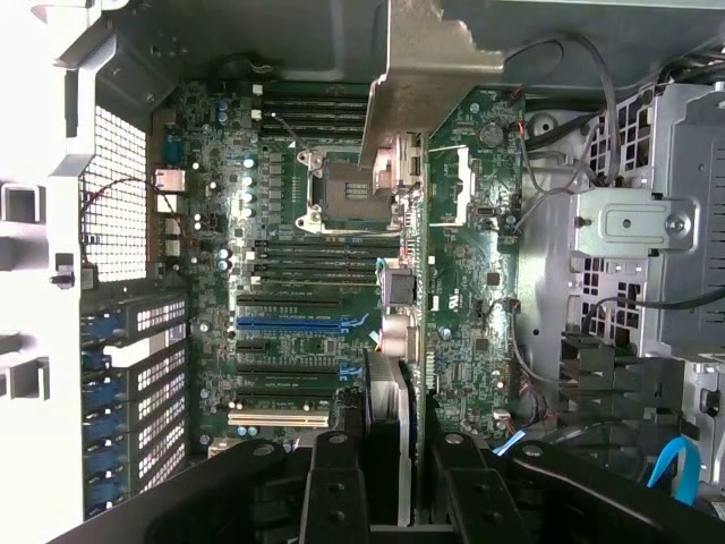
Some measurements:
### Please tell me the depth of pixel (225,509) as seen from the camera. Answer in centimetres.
Depth: 8.8 centimetres.

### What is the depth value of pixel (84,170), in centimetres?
The depth is 23.8 centimetres.

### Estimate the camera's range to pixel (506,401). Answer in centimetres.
Roughly 39.6 centimetres from the viewpoint.

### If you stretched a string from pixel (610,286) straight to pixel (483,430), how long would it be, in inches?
Around 6.4 inches.

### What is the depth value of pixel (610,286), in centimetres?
The depth is 36.0 centimetres.

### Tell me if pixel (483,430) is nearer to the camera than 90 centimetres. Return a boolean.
True

